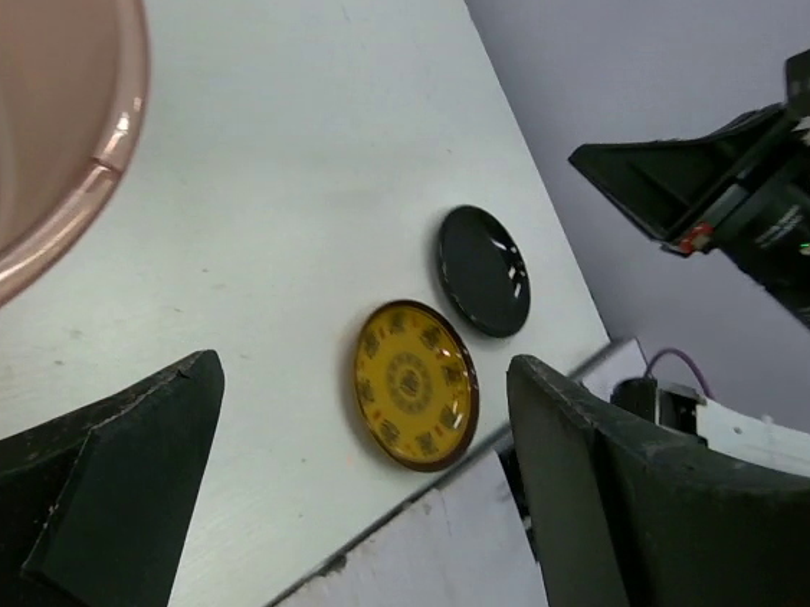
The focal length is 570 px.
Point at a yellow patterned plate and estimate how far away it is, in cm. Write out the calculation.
Position in the image: (416, 389)
Endpoints: (416, 302), (416, 469)
Apparent size = 469 − 302 = 167 px
True size ≈ 14.9 cm
Depth = focal length × true size / apparent size = 570 × 14.9 / 167 = 50.9 cm
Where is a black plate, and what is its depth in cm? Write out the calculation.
Position in the image: (481, 263)
Endpoints: (452, 210), (513, 333)
Apparent size = √((513 − 452)² + (333 − 210)²) = 137 px
True size ≈ 14.8 cm
Depth = focal length × true size / apparent size = 570 × 14.8 / 137 = 61.6 cm
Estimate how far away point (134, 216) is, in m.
0.379
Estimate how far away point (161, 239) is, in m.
0.387
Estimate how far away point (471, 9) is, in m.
0.871
